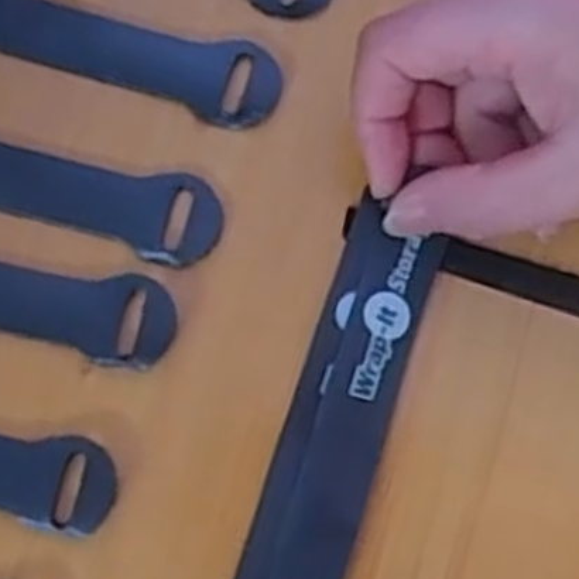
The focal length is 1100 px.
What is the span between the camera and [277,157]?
1.045 ft

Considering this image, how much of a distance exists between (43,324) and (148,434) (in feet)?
0.14

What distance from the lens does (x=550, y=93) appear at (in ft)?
0.90

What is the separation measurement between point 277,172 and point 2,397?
0.10 m

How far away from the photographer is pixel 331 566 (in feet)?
0.95

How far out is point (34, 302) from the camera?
0.30 metres

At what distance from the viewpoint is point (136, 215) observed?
0.31 m

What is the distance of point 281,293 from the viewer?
12.07 inches

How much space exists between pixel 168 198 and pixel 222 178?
1.7 centimetres

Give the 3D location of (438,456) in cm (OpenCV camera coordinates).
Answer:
(4.0, 4.5, 29.9)

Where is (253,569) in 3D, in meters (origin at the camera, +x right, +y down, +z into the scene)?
(-0.010, 0.074, 0.290)

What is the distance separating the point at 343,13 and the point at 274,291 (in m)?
0.09

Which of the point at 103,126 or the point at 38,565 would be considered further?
the point at 103,126

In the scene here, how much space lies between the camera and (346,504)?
0.29 m

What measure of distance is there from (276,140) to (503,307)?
8.0 cm

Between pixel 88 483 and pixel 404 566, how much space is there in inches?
3.40

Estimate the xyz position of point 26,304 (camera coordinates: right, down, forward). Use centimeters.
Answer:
(-7.4, 0.4, 30.4)

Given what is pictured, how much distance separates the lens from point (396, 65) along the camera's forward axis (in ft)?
0.93

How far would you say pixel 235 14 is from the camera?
1.083 ft
